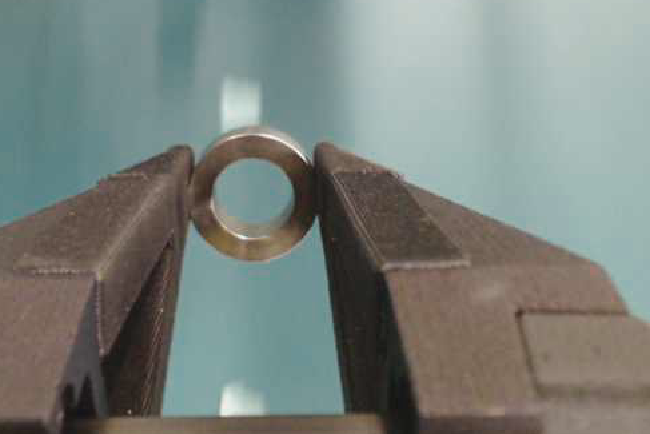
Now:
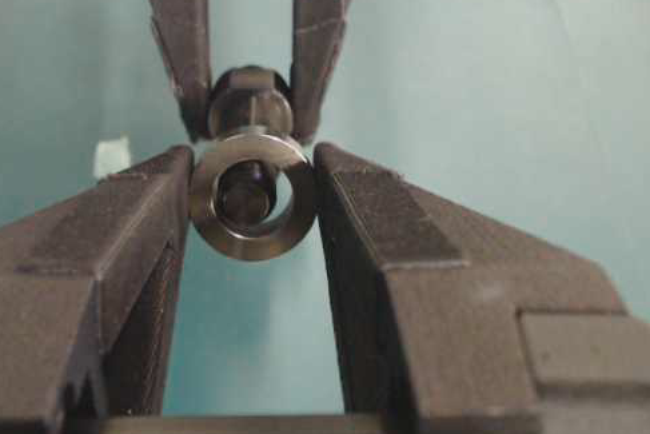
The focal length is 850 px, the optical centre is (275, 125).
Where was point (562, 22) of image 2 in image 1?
out of view
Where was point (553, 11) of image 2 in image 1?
out of view
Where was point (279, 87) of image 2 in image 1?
moved
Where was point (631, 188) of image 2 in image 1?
out of view
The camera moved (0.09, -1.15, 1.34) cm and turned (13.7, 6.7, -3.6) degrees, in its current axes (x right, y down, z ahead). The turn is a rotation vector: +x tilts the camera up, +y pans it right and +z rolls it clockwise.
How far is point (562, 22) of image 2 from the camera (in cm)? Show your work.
In image 1: out of view, so can't triangulate
Depth by eye ≈ 37.3 cm
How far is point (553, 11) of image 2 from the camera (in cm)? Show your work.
In image 1: out of view, so can't triangulate
Depth by eye ≈ 37.7 cm
